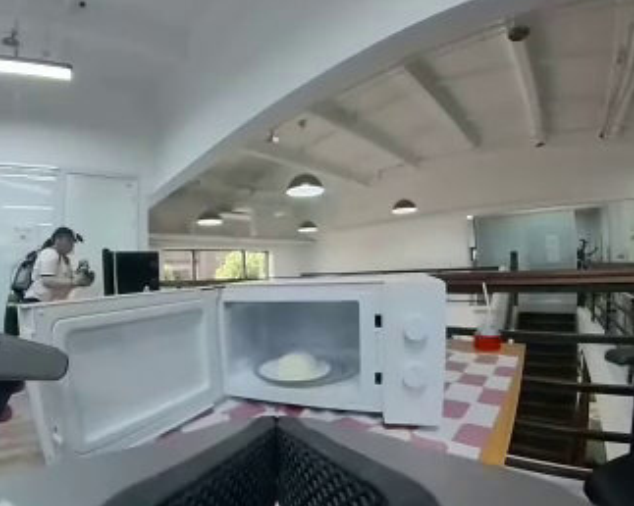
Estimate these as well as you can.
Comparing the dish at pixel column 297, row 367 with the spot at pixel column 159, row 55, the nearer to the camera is the dish at pixel column 297, row 367.
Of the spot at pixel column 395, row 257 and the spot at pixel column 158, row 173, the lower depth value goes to the spot at pixel column 158, row 173.
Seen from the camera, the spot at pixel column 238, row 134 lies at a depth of 2.26 m.
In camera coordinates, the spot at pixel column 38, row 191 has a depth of 2.48 m.
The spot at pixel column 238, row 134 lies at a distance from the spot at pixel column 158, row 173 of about 1.69 m.
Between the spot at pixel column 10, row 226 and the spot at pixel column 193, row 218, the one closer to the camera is the spot at pixel column 10, row 226.
